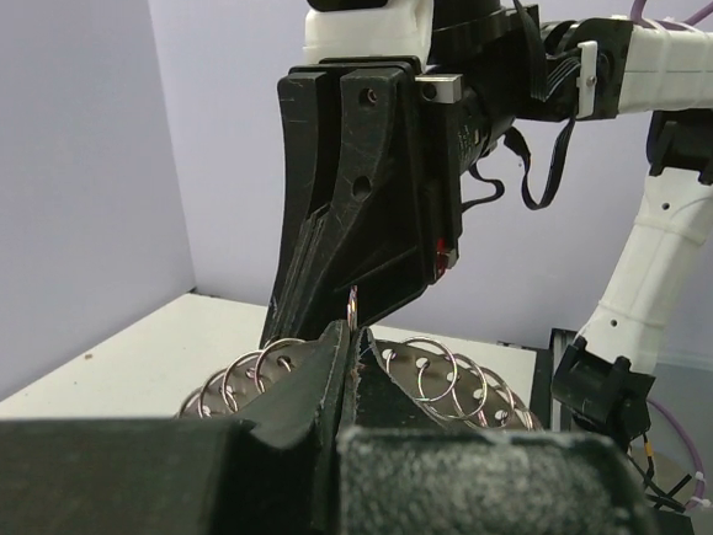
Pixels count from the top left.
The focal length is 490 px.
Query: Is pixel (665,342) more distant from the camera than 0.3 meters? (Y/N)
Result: Y
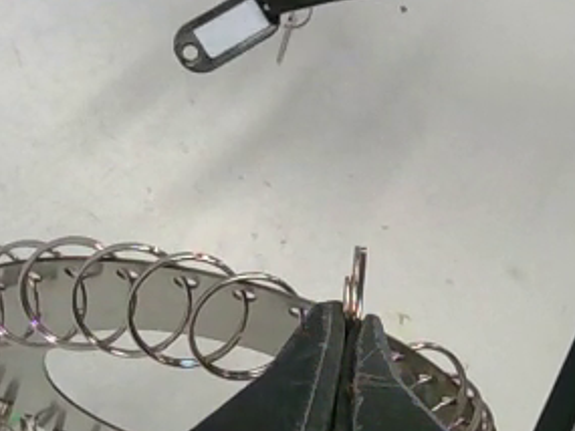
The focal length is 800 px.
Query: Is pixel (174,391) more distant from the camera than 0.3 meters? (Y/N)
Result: Y
